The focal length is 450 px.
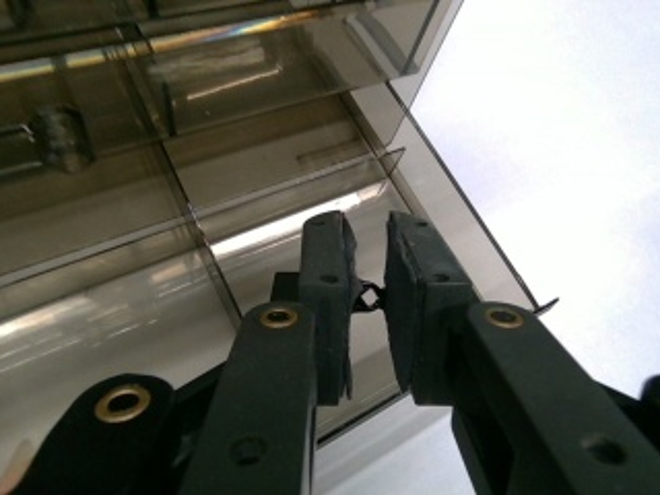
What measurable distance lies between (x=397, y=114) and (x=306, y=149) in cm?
3.5

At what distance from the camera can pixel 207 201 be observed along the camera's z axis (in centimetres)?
14.8

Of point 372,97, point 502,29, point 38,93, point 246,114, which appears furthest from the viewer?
point 502,29

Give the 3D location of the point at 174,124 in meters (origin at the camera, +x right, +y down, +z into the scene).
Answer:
(-0.037, -0.029, 0.108)

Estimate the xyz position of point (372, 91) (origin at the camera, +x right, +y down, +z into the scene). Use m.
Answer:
(0.015, -0.057, 0.163)

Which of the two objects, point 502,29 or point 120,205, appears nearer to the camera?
point 120,205

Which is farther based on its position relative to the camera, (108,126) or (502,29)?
(502,29)

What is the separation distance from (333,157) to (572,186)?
10.3 centimetres

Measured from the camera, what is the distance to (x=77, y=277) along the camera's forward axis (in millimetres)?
130

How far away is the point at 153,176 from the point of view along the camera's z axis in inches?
5.79

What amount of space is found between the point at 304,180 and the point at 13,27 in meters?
0.10

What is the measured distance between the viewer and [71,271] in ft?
0.43

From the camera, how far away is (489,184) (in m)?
0.18

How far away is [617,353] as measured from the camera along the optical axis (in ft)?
0.51

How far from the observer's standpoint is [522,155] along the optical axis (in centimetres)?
18.8

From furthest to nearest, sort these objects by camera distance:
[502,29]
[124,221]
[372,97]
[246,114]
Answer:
[502,29] → [372,97] → [124,221] → [246,114]

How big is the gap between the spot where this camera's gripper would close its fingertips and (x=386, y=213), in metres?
0.05

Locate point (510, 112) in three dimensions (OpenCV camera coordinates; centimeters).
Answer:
(8.1, -6.0, 19.9)

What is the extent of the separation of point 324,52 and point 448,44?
0.12 meters

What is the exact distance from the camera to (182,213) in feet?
0.47

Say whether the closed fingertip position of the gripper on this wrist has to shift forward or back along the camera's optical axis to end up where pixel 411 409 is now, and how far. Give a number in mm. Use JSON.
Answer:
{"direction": "forward", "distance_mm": 20}

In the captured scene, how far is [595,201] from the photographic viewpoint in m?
0.19

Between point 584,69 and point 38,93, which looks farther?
point 584,69

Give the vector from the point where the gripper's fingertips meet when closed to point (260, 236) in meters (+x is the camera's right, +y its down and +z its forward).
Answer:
(-0.033, -0.011, 0.034)

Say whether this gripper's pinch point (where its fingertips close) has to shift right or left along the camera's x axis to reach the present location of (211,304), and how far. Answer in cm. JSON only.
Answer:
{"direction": "left", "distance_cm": 4.6}

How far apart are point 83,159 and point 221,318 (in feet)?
0.20

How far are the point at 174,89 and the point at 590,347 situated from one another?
0.15 m
